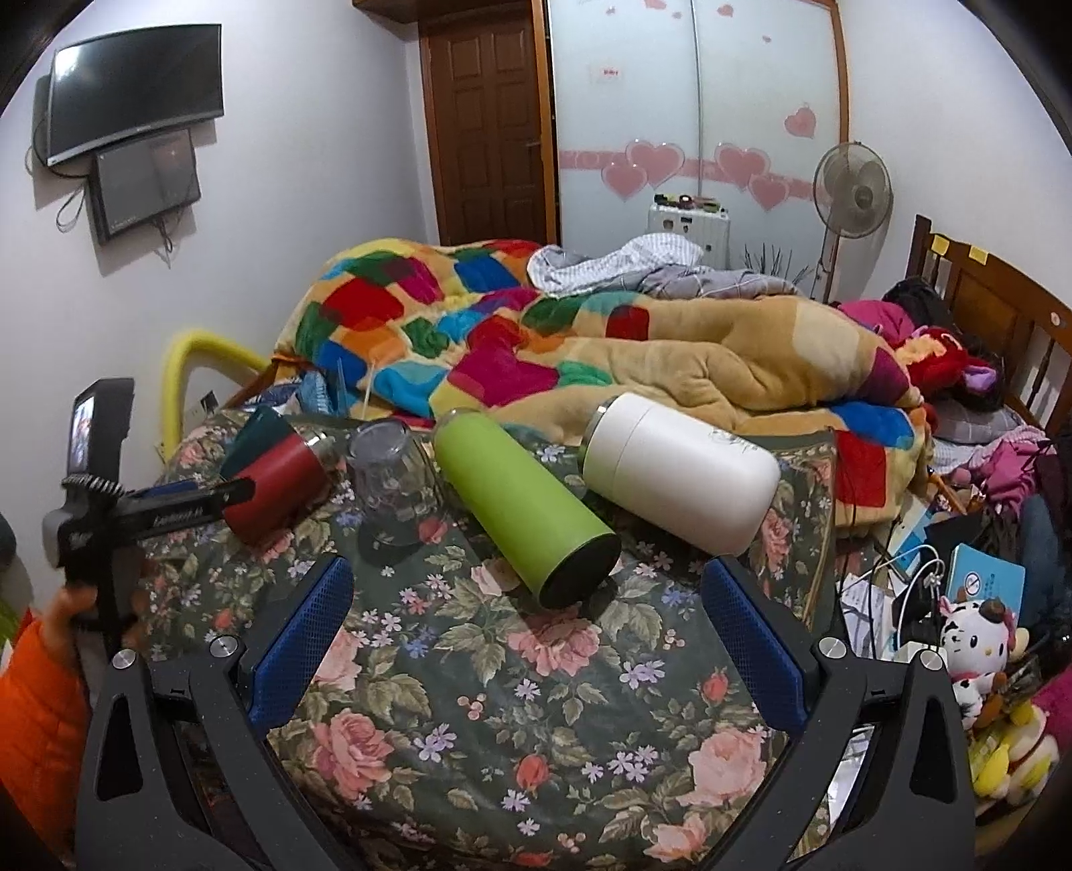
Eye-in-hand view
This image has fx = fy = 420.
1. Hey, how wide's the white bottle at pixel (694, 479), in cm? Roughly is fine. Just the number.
8
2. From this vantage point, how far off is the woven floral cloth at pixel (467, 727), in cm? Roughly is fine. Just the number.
21
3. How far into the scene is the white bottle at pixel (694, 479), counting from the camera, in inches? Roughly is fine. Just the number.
10
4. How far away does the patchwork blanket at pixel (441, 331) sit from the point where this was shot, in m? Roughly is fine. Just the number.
0.84
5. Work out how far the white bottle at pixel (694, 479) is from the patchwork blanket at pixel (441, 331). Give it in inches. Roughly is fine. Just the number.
27
